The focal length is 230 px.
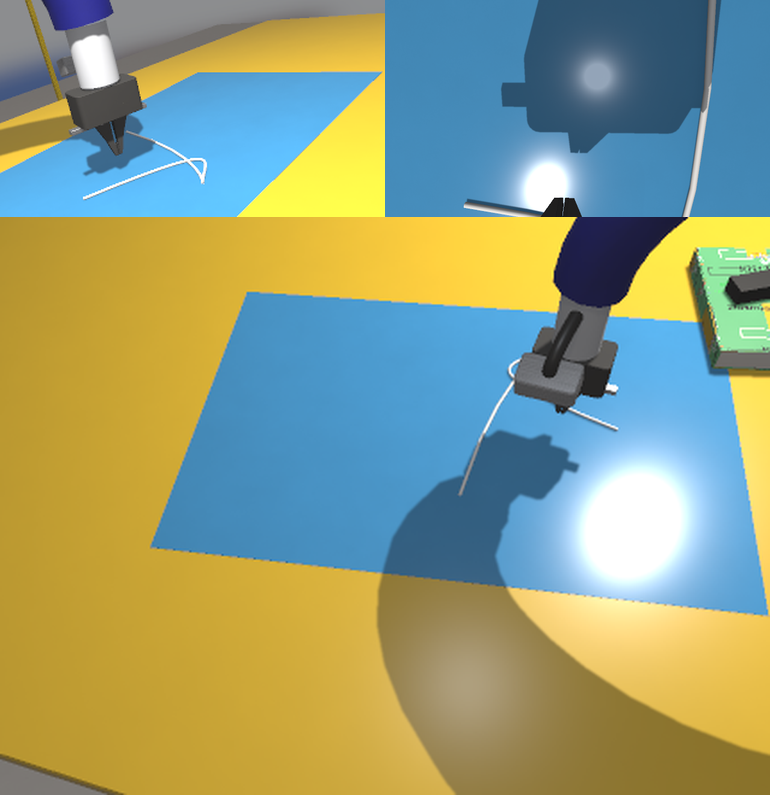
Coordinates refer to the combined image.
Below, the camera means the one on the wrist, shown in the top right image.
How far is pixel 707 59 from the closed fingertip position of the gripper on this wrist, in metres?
0.10

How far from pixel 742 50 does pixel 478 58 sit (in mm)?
139

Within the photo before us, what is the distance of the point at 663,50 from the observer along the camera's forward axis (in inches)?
4.71

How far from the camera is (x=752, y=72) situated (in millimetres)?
120

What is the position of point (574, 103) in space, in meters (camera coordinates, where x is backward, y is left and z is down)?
(-0.127, 0.002, -0.003)

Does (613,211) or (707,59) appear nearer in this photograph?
(707,59)

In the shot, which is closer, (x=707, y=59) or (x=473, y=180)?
(x=707, y=59)

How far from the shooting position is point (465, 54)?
0.12m

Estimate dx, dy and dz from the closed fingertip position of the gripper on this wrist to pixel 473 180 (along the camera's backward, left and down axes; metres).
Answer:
(-0.029, 0.057, -0.001)

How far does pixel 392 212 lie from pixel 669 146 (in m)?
0.18

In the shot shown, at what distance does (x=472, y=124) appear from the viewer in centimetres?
13.3

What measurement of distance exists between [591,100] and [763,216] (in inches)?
4.85

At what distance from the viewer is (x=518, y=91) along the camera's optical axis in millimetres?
127

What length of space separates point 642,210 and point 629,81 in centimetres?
7.8

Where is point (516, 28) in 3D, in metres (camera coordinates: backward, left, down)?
(-0.121, 0.032, -0.042)

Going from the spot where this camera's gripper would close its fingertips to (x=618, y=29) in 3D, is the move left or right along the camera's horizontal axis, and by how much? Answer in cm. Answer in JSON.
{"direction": "right", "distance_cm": 2.8}

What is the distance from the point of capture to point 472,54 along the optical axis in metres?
0.12

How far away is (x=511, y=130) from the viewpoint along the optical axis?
0.433 ft

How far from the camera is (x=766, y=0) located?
113 millimetres

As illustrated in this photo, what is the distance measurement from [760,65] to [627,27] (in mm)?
72

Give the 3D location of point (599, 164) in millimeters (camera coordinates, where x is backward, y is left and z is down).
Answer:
(-134, -12, 33)

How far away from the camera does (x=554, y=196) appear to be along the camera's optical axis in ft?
0.46

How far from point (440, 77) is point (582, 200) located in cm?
10.9
